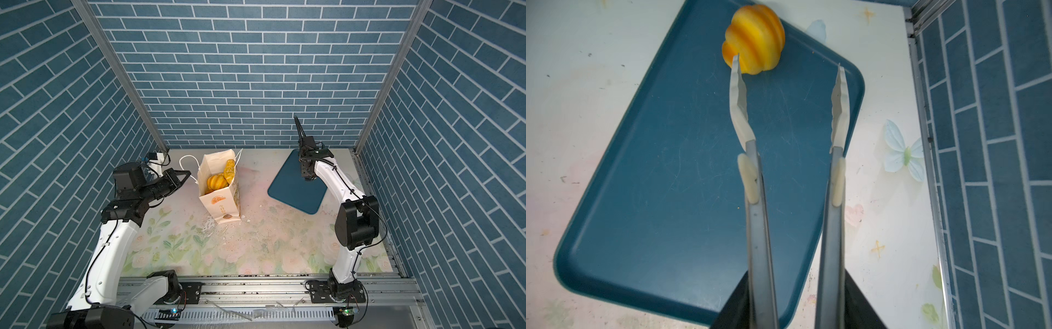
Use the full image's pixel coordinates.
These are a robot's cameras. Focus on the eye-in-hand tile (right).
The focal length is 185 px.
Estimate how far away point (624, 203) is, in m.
0.21
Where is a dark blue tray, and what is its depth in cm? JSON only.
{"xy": [668, 185], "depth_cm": 22.5}
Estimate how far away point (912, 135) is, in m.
0.33
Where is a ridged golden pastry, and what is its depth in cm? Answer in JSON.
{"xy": [753, 38], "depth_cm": 22.0}
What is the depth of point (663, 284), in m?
0.22
